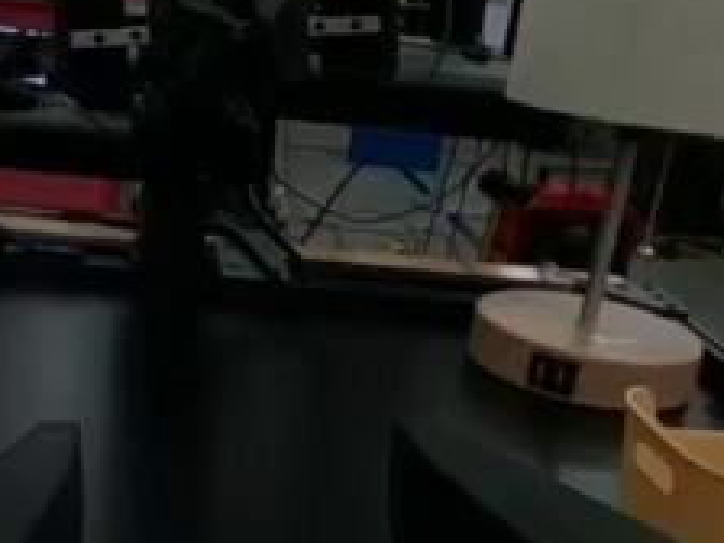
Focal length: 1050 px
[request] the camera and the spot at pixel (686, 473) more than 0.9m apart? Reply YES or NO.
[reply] NO
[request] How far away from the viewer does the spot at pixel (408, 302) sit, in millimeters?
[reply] 789mm
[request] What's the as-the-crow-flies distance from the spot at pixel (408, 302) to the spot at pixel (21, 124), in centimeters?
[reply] 47.5cm
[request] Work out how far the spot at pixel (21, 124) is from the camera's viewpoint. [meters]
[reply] 1.026m
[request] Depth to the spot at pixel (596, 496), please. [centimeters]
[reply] 55.9cm
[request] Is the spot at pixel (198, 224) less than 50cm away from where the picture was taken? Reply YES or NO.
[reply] NO
